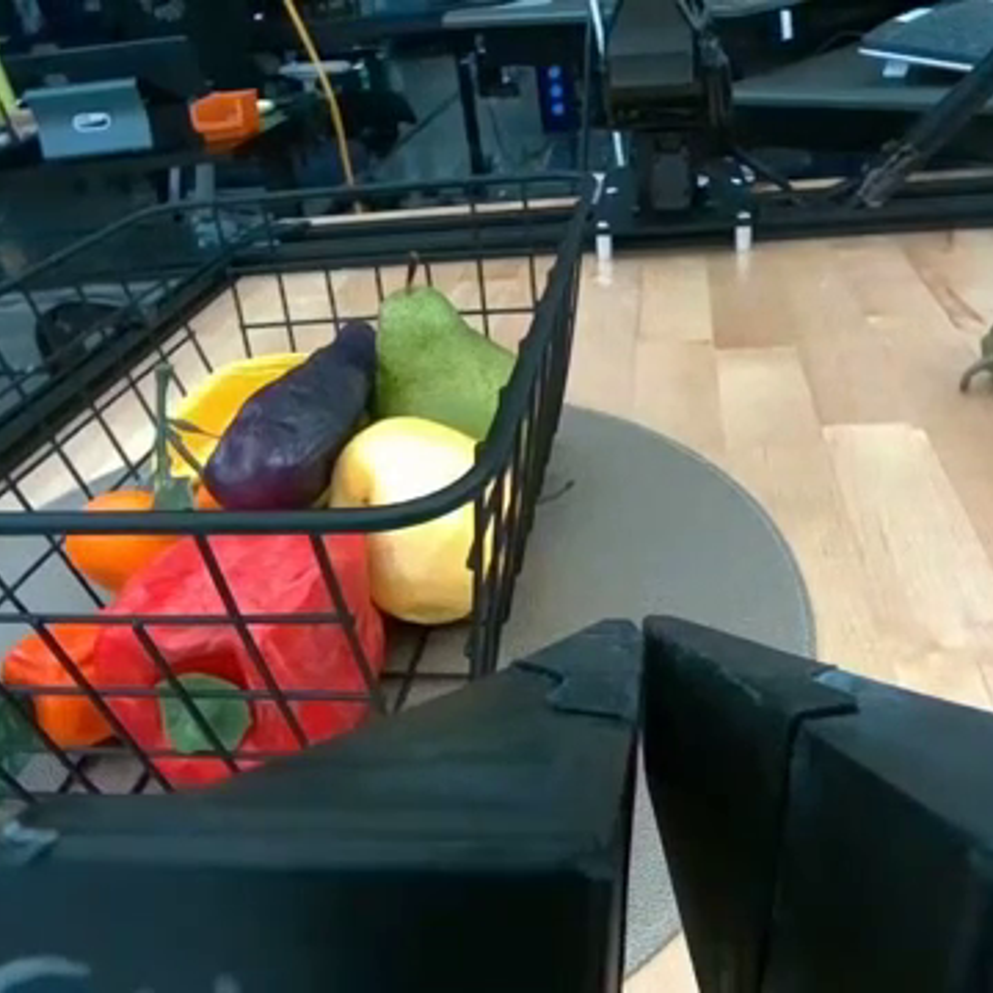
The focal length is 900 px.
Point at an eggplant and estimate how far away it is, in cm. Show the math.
Location: (302, 417)
Edges: (261, 390), (344, 445)
Size in pixels = sqrt((344 - 261)^2 + (445 - 390)^2) = 100 px
Actual size ≈ 3.6 cm
Depth = focal length * actual size / size in pixels = 900 * 3.6 / 100 = 32.4 cm
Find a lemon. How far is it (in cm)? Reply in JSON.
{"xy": [420, 575], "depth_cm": 31.0}
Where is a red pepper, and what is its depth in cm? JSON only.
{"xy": [235, 622], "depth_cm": 22.0}
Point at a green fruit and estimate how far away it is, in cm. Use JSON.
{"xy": [442, 351], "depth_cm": 37.0}
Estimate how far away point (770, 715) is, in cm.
6.8
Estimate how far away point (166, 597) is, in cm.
26.4
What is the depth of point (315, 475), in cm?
31.1
